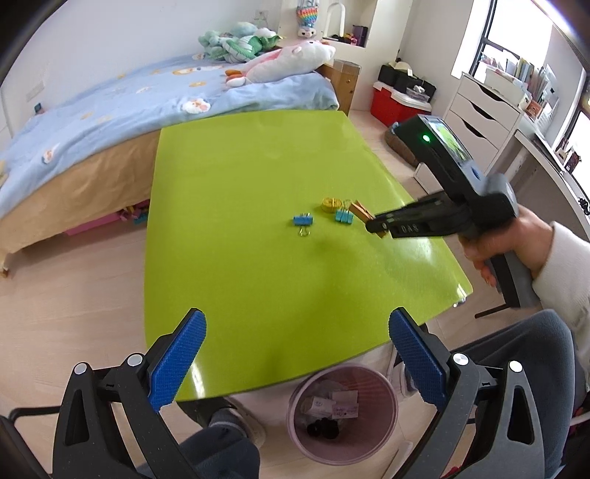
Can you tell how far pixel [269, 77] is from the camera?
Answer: 53.6cm.
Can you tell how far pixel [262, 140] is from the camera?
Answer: 43.0cm.
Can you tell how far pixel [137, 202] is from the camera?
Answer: 60.2cm.
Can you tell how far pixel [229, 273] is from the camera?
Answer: 25.9cm.
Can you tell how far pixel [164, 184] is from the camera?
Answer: 33.4cm.
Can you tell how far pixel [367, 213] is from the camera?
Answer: 28.2cm.
